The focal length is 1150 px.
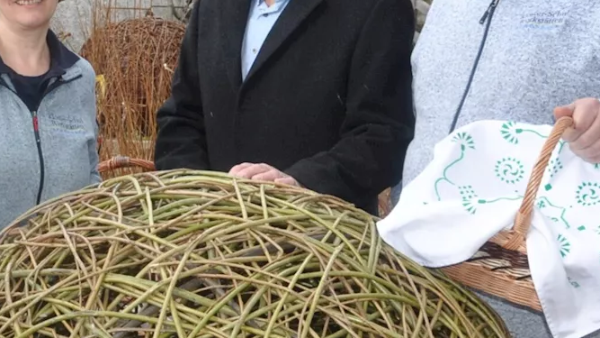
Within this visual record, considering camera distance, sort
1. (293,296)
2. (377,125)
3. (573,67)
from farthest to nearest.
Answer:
(377,125), (573,67), (293,296)

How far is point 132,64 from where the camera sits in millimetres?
7219

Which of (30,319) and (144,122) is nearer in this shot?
(30,319)

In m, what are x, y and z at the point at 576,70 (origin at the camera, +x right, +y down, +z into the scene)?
(0.49, -0.17, 2.04)

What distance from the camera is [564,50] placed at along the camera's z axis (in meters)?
2.05

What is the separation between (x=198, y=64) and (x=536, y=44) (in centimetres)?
95

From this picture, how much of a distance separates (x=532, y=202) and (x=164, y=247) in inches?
20.5

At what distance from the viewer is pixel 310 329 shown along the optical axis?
1.41 m

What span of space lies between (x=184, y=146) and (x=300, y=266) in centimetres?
132

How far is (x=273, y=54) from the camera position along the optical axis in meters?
2.58

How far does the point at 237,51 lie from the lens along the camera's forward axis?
105 inches

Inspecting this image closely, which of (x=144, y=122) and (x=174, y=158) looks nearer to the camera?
(x=174, y=158)

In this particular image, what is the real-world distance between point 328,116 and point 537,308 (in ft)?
3.37

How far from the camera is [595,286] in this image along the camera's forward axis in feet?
5.40

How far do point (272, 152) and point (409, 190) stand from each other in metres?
0.91

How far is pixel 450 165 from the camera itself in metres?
1.73

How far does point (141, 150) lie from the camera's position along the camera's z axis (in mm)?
6880

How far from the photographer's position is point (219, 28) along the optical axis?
2.71 meters

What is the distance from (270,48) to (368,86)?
26cm

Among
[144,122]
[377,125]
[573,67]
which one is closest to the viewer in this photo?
[573,67]

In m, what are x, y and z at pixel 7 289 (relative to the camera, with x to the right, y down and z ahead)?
(-0.39, 0.16, 1.51)

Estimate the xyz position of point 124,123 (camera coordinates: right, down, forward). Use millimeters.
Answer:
(-1086, -278, 7053)

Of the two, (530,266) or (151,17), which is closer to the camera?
(530,266)
